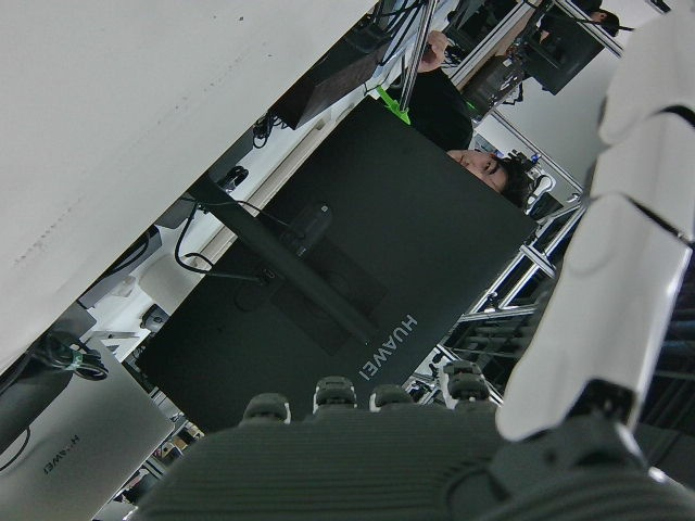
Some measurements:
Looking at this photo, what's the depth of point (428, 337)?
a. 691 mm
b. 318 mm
a
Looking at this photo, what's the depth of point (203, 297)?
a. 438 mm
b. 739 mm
b
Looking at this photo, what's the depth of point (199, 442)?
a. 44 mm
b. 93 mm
b
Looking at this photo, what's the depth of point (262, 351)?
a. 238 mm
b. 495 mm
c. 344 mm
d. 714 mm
d
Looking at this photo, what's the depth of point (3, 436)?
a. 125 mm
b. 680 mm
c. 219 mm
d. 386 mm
b
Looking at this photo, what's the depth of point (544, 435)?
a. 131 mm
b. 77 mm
b
